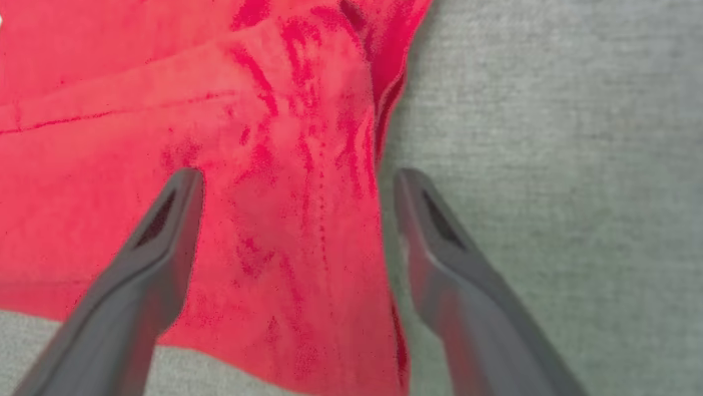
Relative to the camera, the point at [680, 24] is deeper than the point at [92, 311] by 4 cm.
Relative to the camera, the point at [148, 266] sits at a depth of 8 cm.
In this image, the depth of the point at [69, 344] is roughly 6 cm.
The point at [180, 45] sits 13 cm from the camera.
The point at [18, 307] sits 15 cm from the camera.
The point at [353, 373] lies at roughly 12 cm from the camera.
